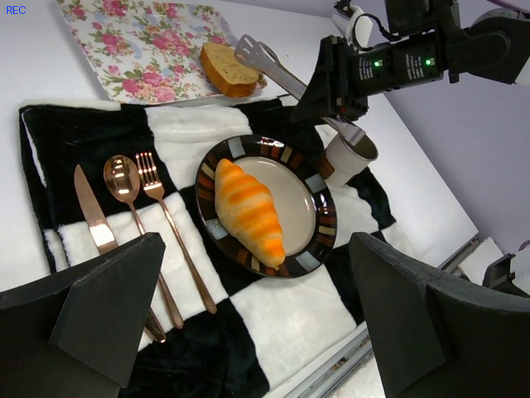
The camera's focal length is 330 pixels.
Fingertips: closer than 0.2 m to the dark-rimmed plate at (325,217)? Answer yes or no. No.
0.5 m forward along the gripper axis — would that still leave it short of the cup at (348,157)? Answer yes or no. No.
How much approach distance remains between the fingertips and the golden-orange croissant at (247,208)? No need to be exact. 0.16 m.
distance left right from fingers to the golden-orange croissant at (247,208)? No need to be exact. 0.02 m left.
